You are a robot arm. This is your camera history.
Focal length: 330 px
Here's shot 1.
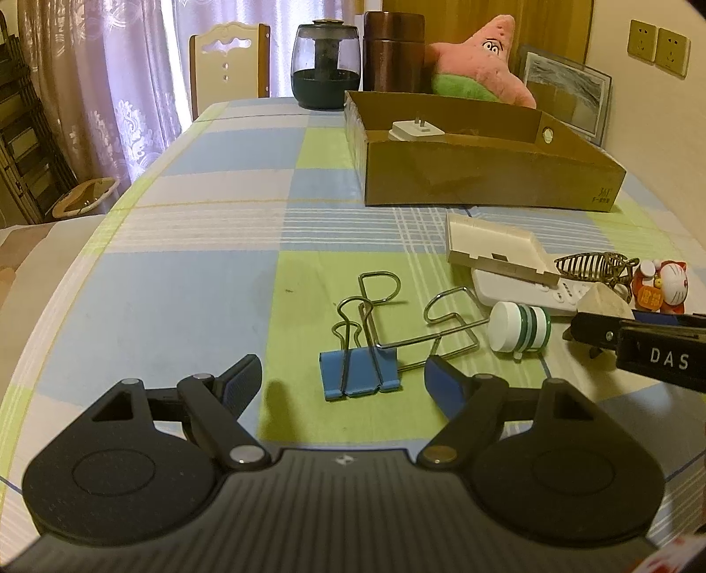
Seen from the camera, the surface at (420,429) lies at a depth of 6 inches.
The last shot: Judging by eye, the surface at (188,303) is 8 inches from the camera.
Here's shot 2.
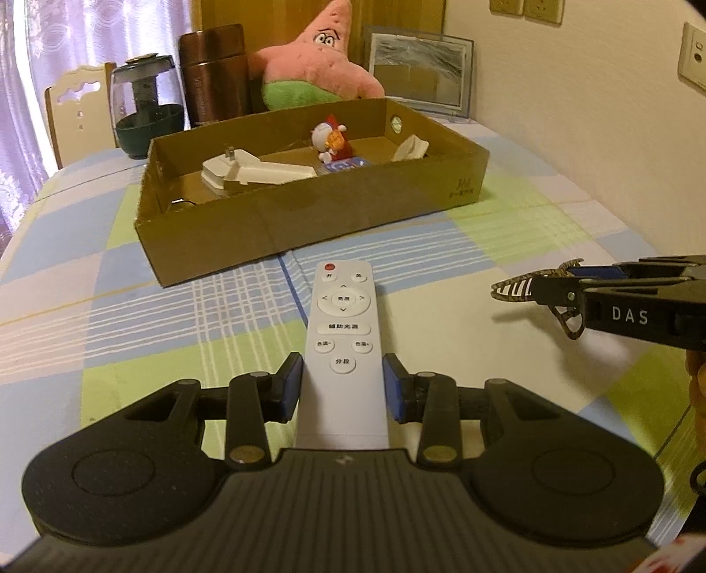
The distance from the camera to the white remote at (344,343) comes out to 6 inches.
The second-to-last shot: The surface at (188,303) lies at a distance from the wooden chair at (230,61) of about 47 inches.
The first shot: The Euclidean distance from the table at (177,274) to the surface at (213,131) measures 13 inches.
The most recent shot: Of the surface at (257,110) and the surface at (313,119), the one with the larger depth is the surface at (257,110).
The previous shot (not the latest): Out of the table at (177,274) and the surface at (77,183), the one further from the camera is the surface at (77,183).
